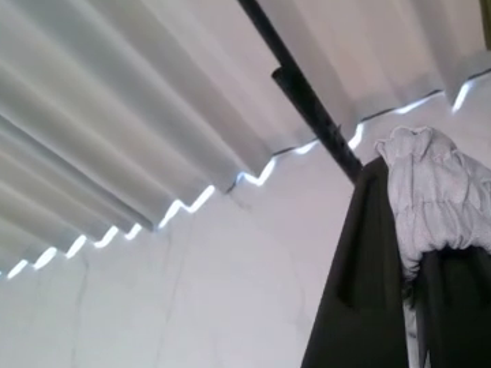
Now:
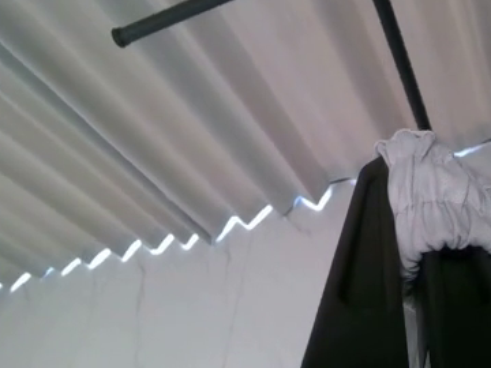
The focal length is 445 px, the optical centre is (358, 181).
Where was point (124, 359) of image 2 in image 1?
[63, 358]
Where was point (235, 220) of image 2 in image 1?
[177, 204]
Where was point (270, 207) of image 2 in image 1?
[212, 187]
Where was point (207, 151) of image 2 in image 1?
[131, 129]
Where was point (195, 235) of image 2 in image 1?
[137, 223]
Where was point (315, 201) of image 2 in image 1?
[256, 174]
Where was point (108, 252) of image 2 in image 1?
[54, 251]
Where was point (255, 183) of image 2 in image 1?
[189, 160]
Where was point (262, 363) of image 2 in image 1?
[197, 349]
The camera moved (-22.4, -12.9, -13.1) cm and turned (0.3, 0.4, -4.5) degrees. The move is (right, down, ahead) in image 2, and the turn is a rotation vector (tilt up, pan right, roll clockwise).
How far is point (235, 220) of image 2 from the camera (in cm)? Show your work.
In image 1: (177, 204)
Lens distortion: small
Corrected for the turn = (177, 204) rotated by (-0.3, -0.4, 4.5) degrees = (172, 192)
Parallax in x = 172 - 235 = -63 px
Pixels from centre = 172 - 358 = -186 px
Depth = (focal length × move right - pixels from centre × move ahead) / parallax = (445 × (-22.4) - (-186) × (-13.1)) / (-63) = (-9968 - 2436.6) / (-63) = -12404.6 / (-63) = 196.9 cm
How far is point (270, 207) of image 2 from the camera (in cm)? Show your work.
In image 1: (212, 187)
Lens distortion: small
Corrected for the turn = (212, 187) rotated by (-0.3, -0.4, 4.5) degrees = (208, 178)
Parallax in x = 208 - 270 = -62 px
Pixels from centre = 208 - 358 = -150 px
Depth = (focal length × move right - pixels from centre × move ahead) / parallax = (445 × (-22.4) - (-150) × (-13.1)) / (-62) = (-9968 - 1965) / (-62) = -11933 / (-62) = 192.5 cm
